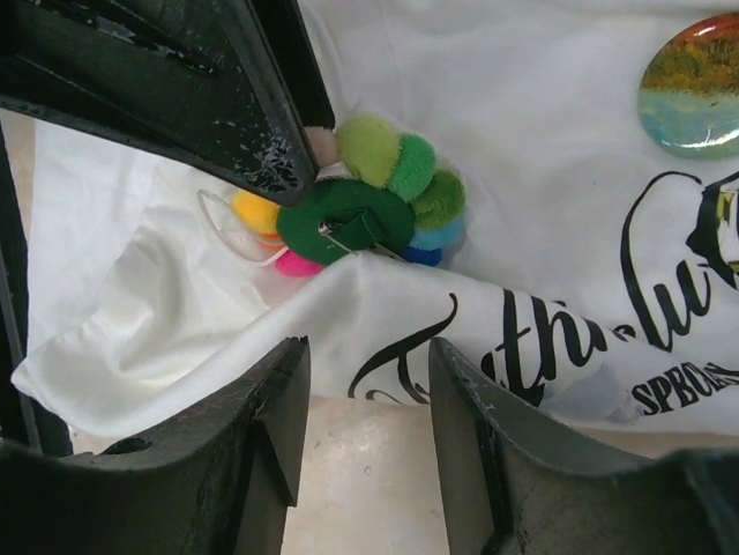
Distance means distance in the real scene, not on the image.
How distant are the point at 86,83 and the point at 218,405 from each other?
79 millimetres

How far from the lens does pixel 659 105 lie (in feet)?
0.526

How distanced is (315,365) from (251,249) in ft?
0.198

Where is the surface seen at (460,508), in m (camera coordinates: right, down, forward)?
(0.018, 0.045, 0.096)

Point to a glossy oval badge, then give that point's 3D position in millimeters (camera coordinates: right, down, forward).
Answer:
[723, 84], at (110, -60, 151)

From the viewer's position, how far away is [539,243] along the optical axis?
16.6cm

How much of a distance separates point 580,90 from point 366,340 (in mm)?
113

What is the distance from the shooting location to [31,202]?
0.287 metres

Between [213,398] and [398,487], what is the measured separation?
10.9 centimetres

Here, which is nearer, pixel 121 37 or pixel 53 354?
pixel 121 37

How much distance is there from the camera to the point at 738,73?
14.9 centimetres

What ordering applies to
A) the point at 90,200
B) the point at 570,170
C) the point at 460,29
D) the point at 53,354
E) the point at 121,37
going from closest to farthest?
the point at 121,37 < the point at 570,170 < the point at 460,29 < the point at 53,354 < the point at 90,200

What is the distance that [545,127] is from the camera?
0.564 ft

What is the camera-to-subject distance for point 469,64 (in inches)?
7.39

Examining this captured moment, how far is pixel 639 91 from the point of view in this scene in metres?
0.164

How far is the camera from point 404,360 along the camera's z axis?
0.155 m

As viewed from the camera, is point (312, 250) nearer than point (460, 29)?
Yes

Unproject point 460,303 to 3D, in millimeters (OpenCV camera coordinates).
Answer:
(27, 8, 150)
